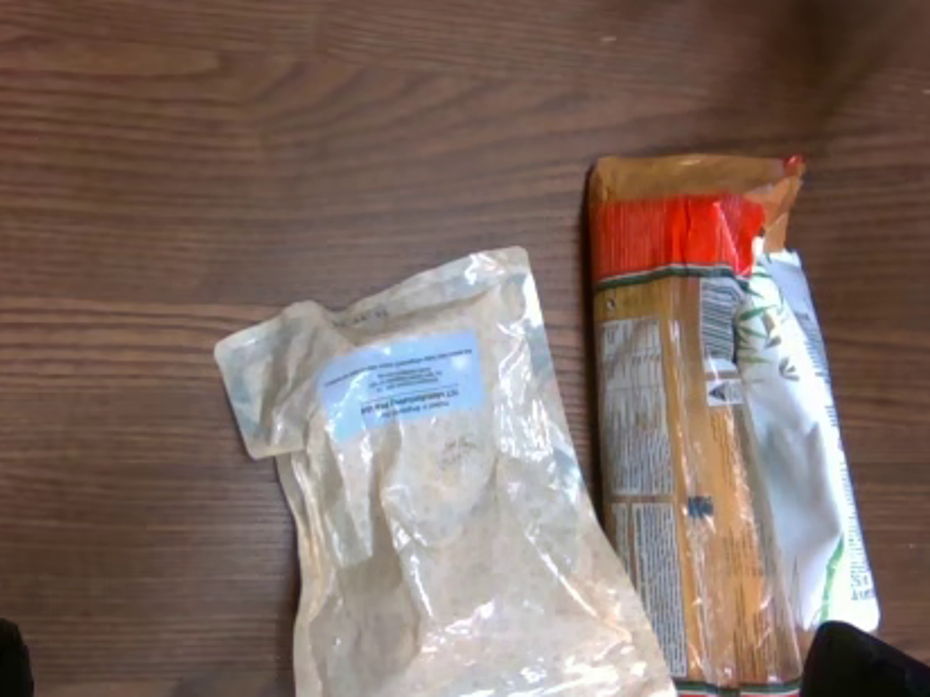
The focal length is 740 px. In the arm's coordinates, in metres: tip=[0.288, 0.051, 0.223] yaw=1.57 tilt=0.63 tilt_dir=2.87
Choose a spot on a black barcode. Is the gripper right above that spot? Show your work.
Black barcode: pixel (718, 287)
Spot straight below the gripper: (298, 555)
Gap right in the picture ~ 0.172 m
Gap up in the picture ~ 0.115 m
Picture right, in the arm's axes = (cos(yaw), sin(yaw)) = (cos(1.57), sin(1.57)) = (0.001, 1.000)
Picture up, in the arm's axes = (-sin(yaw), cos(yaw)) = (-1.000, 0.001)
Move = gap right * picture right + gap up * picture up = 0.172 * (0.001, 1.000) + 0.115 * (-1.000, 0.001) = (-0.115, 0.172) m
Goal = tip + move = (0.288, 0.051) + (-0.115, 0.172) = (0.173, 0.223) m
Distance to move = sqrt((-0.115)**2 + 0.172**2) = 0.207 m
Lined up (within 0.02 m)? 0.207 >= 0.02, so no
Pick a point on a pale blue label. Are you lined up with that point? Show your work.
Pale blue label: pixel (402, 380)
Spot straight below the gripper: (298, 555)
Gap right in the picture ~ 0.040 m
Gap up in the picture ~ 0.074 m
Picture right, in the arm's axes = (cos(yaw), sin(yaw)) = (cos(1.57), sin(1.57)) = (0.001, 1.000)
Picture up, in the arm's axes = (-sin(yaw), cos(yaw)) = (-1.000, 0.001)
Move = gap right * picture right + gap up * picture up = 0.040 * (0.001, 1.000) + 0.074 * (-1.000, 0.001) = (-0.074, 0.040) m
Goal = tip + move = (0.288, 0.051) + (-0.074, 0.040) = (0.214, 0.091) m
Distance to move = sqrt((-0.074)**2 + 0.040**2) = 0.084 m
Lined up (within 0.02 m)? 0.084 >= 0.02, so no
